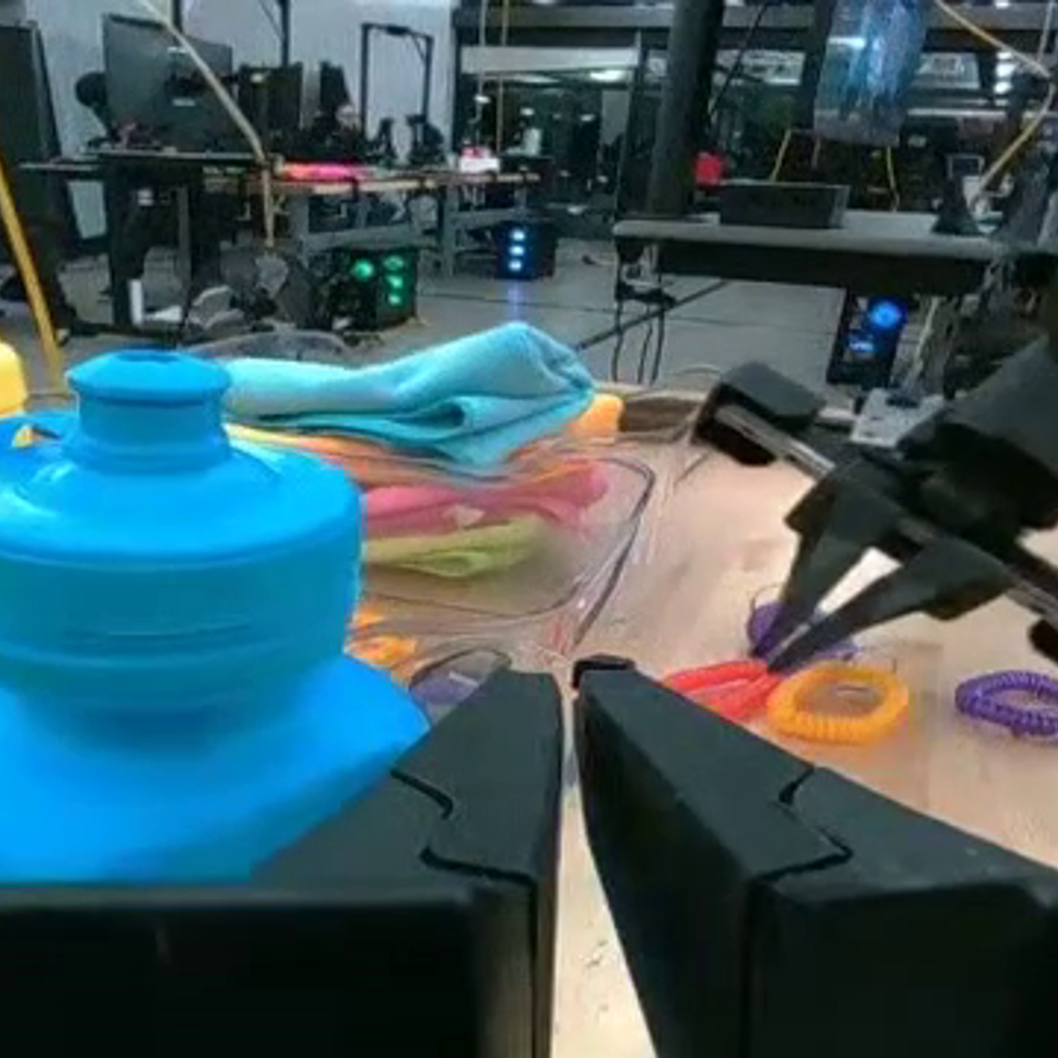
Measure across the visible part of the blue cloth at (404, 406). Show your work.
Physical size ≈ 14.7 cm
Edge pixels: (262, 426), (592, 382)
Size in pixels = sqrt((592 - 262)^2 + (426 - 382)^2) = 333 px
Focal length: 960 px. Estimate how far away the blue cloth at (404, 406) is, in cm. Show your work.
Depth = focal length * physical size / size in pixels = 960 * 14.7 / 333 = 42.4 cm
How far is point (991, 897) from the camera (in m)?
0.033
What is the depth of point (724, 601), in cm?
42.1
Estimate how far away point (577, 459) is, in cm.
44.4
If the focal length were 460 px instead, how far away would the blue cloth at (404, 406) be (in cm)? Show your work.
Depth = focal length * physical size / size in pixels = 460 * 14.7 / 333 = 20.3 cm
